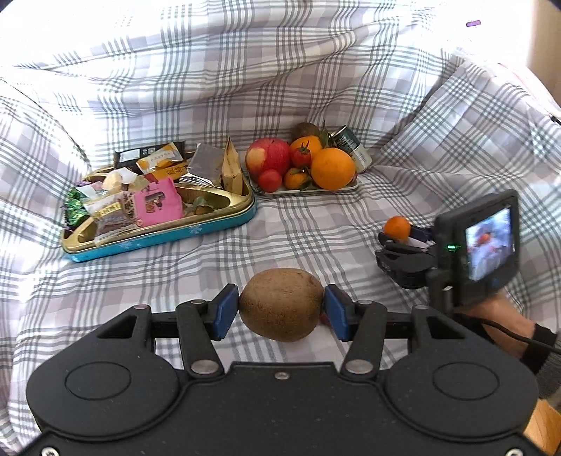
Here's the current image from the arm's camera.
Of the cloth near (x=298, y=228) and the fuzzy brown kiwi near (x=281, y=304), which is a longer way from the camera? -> The cloth
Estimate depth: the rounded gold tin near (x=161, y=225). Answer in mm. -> 312 millimeters
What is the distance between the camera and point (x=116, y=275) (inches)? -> 11.0 inches
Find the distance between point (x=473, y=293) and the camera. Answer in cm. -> 16.7 centimeters
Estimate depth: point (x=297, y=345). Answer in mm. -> 236 millimeters
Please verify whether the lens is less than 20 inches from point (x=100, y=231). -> Yes
